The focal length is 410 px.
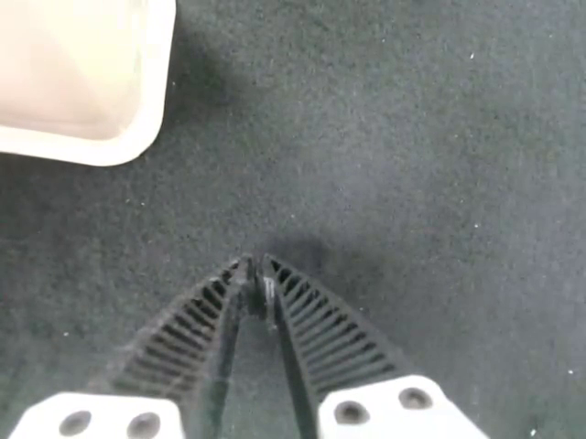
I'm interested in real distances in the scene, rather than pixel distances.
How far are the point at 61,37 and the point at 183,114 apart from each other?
0.044 metres

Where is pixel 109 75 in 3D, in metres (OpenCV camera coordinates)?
(-0.063, -0.047, 0.136)

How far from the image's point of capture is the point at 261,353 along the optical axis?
141 mm

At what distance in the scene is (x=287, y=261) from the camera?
0.146 m

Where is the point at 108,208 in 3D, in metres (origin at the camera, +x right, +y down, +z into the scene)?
(-0.063, -0.004, 0.135)

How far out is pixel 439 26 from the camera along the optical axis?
16.7 cm

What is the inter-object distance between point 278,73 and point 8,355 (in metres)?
0.127

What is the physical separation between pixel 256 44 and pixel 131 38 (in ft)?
0.139

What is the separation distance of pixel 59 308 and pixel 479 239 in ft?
0.495

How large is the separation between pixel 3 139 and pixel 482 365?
0.181 m

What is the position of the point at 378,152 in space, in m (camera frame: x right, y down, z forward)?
(0.029, -0.026, 0.157)

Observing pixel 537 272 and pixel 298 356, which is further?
pixel 537 272

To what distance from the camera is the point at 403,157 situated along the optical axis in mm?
159

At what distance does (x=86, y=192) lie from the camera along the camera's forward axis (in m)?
0.133

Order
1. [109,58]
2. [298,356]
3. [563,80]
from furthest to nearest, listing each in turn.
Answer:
[563,80] → [109,58] → [298,356]

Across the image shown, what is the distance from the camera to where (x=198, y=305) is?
108 millimetres

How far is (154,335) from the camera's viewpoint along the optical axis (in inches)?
3.75

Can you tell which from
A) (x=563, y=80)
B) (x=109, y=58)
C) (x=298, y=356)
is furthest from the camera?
(x=563, y=80)

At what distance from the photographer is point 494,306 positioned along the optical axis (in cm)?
16.3

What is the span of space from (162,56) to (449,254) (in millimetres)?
127

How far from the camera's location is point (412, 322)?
0.155 meters

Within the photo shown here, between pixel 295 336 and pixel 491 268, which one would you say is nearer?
pixel 295 336
